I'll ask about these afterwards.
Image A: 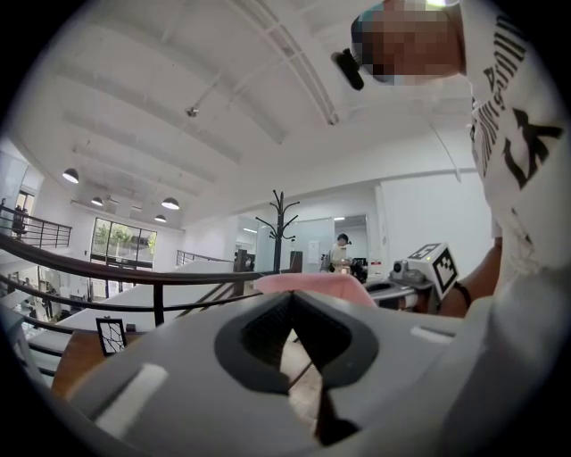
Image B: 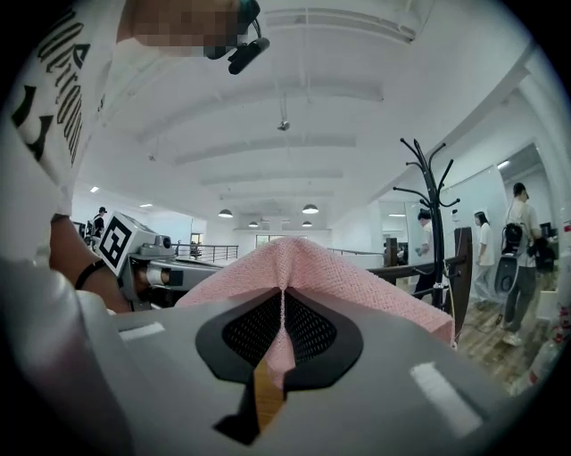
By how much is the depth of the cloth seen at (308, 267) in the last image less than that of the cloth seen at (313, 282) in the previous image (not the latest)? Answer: 7 centimetres
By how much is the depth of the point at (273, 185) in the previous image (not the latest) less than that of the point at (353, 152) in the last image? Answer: 75 centimetres
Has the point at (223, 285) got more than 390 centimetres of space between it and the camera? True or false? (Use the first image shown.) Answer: False
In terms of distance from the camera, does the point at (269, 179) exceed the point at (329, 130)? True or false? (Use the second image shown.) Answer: True
